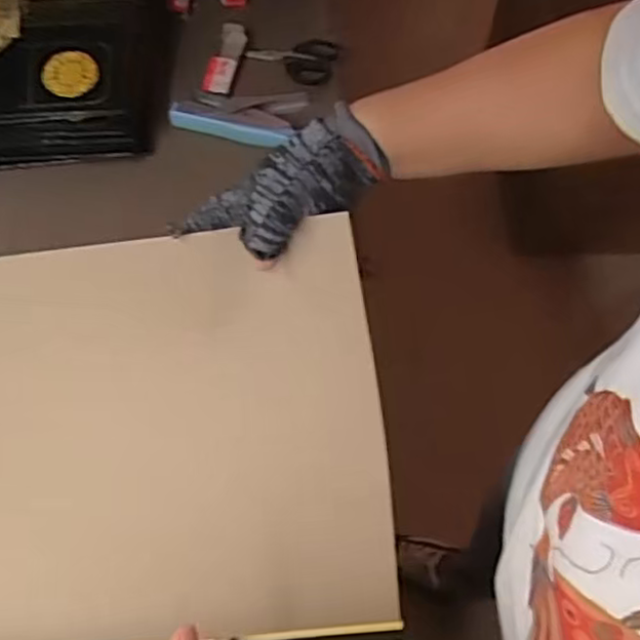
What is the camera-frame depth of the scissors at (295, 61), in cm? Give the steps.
Edges: (244, 54), (342, 54)
Physical span across the view: about 11.6 cm
Span in pixels = 342 - 244 = 98 px
Focal length: about 680 px
Depth = focal length * physical span / span in pixels = 680 * 11.6 / 98 = 80.5 cm
